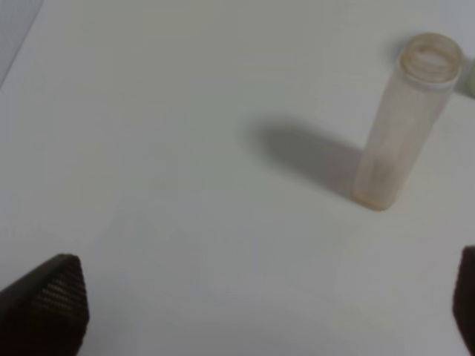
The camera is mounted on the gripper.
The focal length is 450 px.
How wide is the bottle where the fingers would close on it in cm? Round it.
about 4cm
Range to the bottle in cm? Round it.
about 31cm
